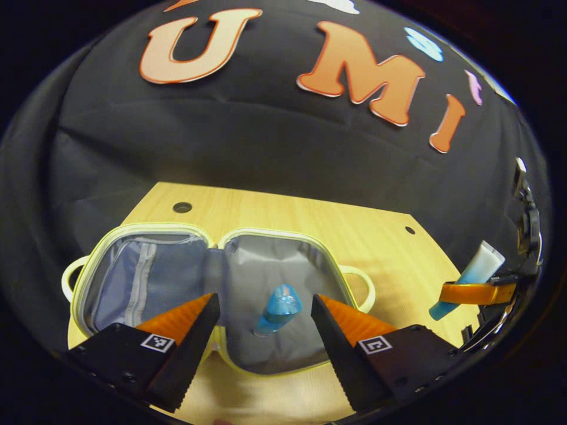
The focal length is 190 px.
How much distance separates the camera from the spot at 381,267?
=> Around 478 mm.
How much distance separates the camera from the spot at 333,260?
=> Around 351 mm.
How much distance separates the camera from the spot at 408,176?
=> Around 603 mm.
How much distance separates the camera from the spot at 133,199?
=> Around 551 mm.
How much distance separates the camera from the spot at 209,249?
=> Around 304 mm.
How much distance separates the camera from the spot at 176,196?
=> Around 543 mm.
